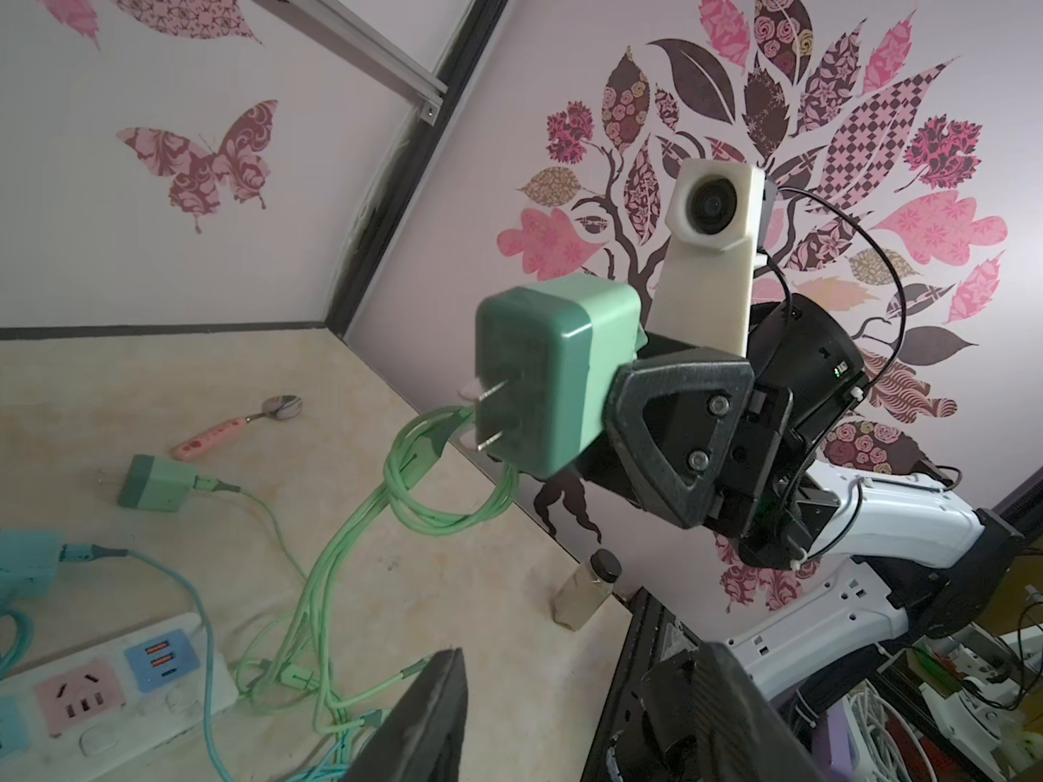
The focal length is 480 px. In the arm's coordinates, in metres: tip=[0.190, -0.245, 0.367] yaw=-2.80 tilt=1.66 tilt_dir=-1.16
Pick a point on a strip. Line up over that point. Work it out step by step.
Strip: pixel (73, 706)
Going straight down, the gripper lands: below the picture
Gap right in the picture: about -0.160 m
Gap up in the picture: about 0.139 m
Picture right, in the arm's axes = (cos(yaw), sin(yaw)) = (cos(-2.80), sin(-2.80)) = (-0.942, -0.335)
Picture up, in the arm's axes = (-sin(yaw), cos(yaw)) = (0.335, -0.942)
Move = gap right * picture right + gap up * picture up = -0.160 * (-0.942, -0.335) + 0.139 * (0.335, -0.942) = (0.197, -0.077) m
Goal = tip + move = (0.190, -0.245) + (0.197, -0.077) = (0.387, -0.322) m
Distance to move = sqrt(0.197^2 + (-0.077)^2) = 0.212 m
Already lined up (within 0.02 m)? 0.212 >= 0.02, so no
